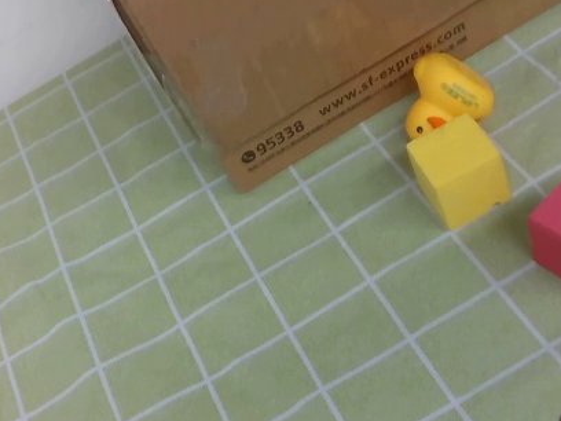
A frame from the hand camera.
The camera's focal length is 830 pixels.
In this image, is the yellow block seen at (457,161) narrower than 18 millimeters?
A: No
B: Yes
A
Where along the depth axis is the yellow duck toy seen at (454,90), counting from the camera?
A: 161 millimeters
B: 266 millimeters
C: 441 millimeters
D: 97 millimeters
C
